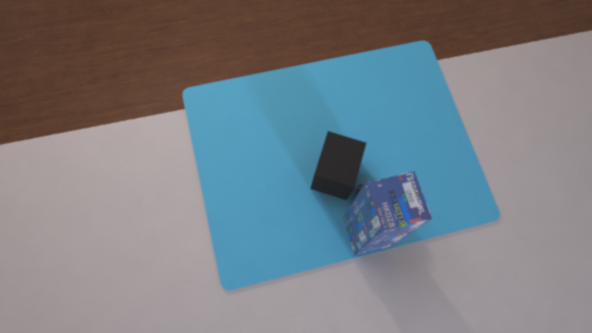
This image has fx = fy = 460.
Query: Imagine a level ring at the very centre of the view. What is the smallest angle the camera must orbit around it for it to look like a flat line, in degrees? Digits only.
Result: 70
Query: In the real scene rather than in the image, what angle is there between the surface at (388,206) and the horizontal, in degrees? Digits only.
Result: 0
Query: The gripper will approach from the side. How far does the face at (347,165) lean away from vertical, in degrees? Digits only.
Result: 90
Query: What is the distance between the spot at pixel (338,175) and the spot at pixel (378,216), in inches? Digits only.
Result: 5.6
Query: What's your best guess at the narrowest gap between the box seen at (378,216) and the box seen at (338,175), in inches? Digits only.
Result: 1.0
